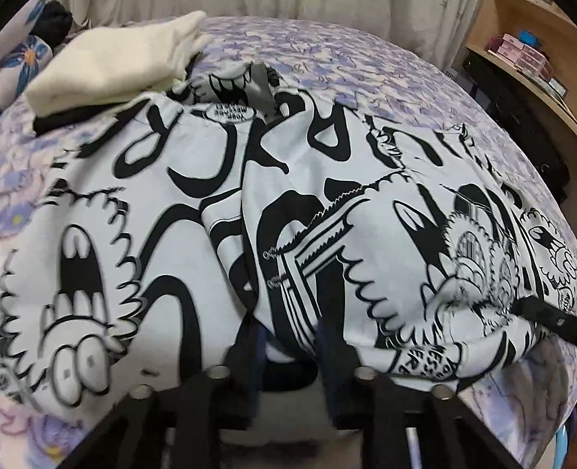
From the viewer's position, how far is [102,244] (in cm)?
13.8

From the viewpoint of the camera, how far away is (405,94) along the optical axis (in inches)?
17.47

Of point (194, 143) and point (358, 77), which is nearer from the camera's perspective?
point (194, 143)

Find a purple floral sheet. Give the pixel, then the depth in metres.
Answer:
[373,56], 0.575 metres

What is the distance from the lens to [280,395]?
0.361 ft

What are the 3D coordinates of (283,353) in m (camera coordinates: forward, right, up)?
(0.118, -0.002, -0.059)

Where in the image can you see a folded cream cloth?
(118, 60)

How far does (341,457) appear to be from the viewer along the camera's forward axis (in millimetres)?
95

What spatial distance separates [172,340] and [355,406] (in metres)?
0.10

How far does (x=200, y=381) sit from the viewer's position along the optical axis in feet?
0.22

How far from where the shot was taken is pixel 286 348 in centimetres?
11.5

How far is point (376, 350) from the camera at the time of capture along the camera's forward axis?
11.3 cm

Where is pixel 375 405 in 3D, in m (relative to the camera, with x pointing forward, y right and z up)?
(0.057, 0.025, -0.046)

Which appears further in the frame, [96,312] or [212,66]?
[212,66]

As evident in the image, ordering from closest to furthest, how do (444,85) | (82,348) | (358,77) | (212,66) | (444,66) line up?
(82,348) < (212,66) < (358,77) < (444,85) < (444,66)

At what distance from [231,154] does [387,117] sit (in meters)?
0.27

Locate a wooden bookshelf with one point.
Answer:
(548,64)

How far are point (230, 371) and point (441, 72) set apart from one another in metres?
1.17

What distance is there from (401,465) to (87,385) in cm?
14.9

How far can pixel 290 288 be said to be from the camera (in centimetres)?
12.1
